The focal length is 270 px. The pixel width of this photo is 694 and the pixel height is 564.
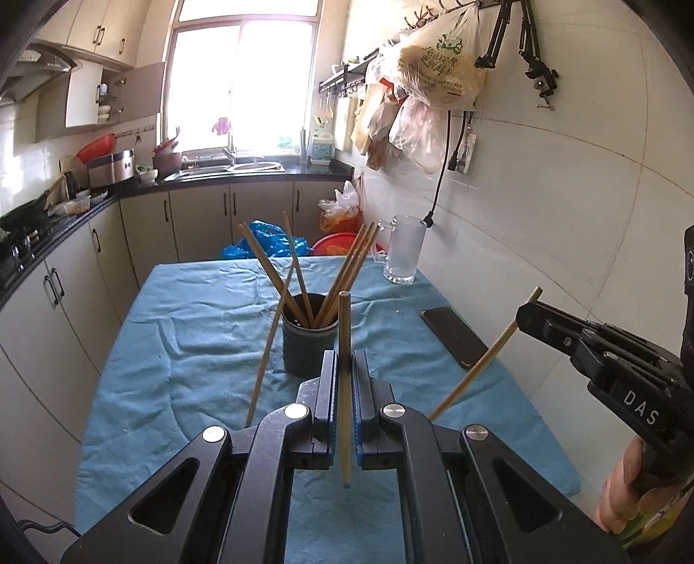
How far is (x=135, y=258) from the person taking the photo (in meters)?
1.303

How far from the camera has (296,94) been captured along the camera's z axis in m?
1.602

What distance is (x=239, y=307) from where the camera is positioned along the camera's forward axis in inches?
19.32

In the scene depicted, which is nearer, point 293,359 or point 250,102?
point 293,359

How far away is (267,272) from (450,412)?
32.6 centimetres

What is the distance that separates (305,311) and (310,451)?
1.044ft

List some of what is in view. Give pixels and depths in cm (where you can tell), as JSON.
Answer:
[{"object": "blue cloth", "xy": [182, 330], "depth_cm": 40.9}, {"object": "chopstick", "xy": [345, 369]}, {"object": "dark cup", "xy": [306, 347], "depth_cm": 33.9}]

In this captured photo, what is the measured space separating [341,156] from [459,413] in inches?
66.41

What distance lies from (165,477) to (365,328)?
0.452 m

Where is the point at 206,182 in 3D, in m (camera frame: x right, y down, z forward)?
(-0.764, -0.585, 1.242)

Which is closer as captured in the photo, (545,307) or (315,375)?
(545,307)

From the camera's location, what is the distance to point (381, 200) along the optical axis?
45.77 inches

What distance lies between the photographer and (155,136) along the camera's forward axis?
1328 millimetres

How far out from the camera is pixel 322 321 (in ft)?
1.208

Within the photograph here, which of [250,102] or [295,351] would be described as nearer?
[295,351]

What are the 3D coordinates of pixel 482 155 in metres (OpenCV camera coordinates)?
(0.361, -0.351, 0.570)

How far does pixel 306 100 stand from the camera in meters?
1.632

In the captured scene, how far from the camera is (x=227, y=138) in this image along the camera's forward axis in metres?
1.614
